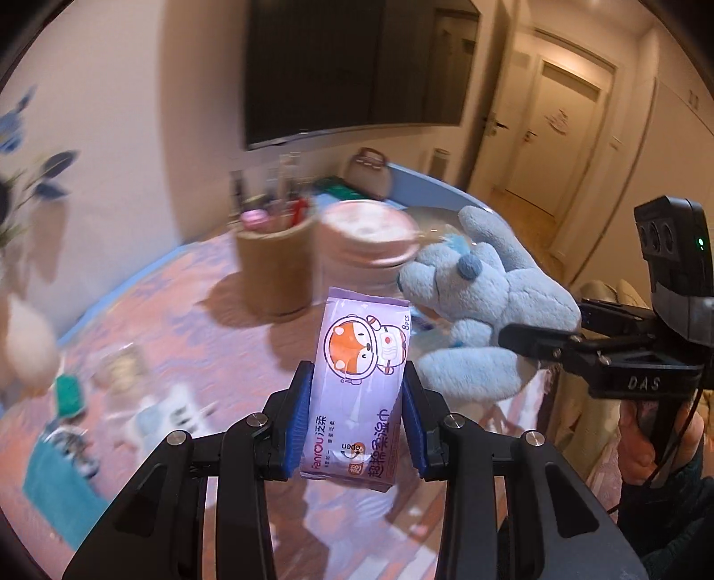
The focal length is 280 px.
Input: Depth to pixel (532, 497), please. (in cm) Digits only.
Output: 4.2
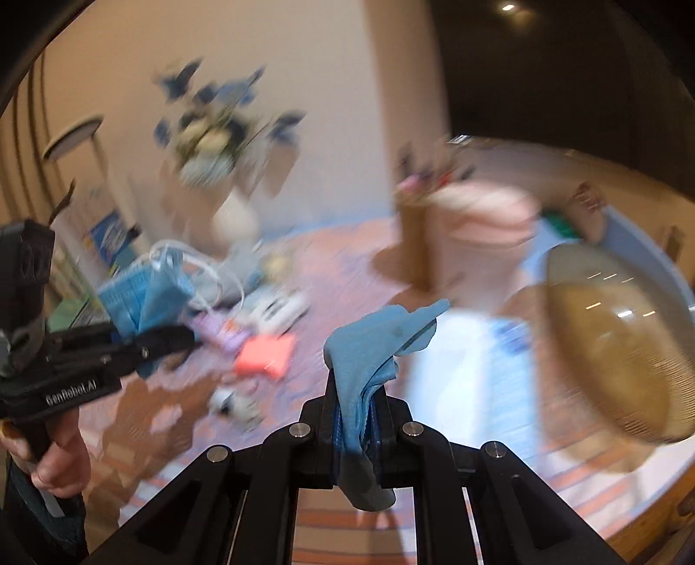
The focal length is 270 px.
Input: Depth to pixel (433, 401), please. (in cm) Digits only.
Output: 16.3
